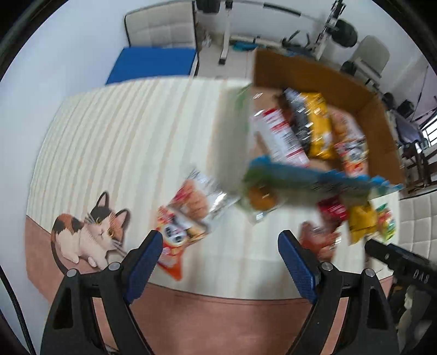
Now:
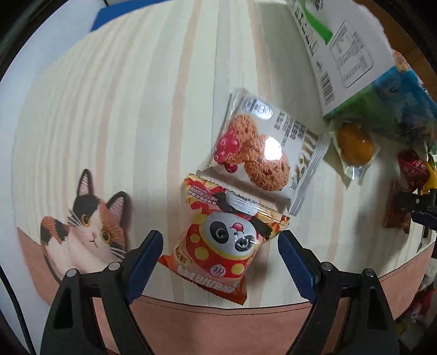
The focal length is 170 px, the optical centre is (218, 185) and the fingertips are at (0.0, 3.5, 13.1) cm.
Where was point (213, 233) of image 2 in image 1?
[165, 232]
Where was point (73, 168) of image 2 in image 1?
[95, 188]
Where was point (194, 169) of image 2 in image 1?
[164, 203]
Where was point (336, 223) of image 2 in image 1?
[245, 244]
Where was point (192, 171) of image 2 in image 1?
[163, 204]
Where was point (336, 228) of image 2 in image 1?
[245, 247]
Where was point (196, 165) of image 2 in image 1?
[166, 201]
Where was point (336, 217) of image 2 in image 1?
[245, 241]
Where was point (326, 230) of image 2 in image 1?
[237, 247]
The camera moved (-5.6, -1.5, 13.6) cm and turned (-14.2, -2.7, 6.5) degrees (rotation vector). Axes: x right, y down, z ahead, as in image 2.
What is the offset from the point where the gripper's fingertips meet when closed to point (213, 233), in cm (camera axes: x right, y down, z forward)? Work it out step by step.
In image 1: (165, 232)
Lens distortion: too large to triangulate
Depth ~ 11.6 cm
Right of the camera = (x - centre x) * depth / focal length = (213 - 218) * 11.6 / 170 = -0.3 cm
Down from the camera = (y - centre y) * depth / focal length = (233 - 185) * 11.6 / 170 = 3.3 cm
From the fingertips = (right, down, depth) - fingertips = (-0.3, 3.3, 11.6) - (0.0, 3.5, 13.1) = (-0.3, -0.2, -1.5) cm
Between the fingers? yes
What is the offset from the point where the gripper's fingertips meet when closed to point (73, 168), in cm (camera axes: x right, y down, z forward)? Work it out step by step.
In image 1: (95, 188)
Lens distortion: too large to triangulate
Depth ~ 14.8 cm
Right of the camera ~ -17.6 cm
Down from the camera ~ -2.1 cm
From the fingertips = (right, down, depth) - fingertips = (-17.6, -2.1, 14.8) - (0.0, 3.5, 13.1) = (-17.6, -5.6, 1.7) cm
Between the fingers? no
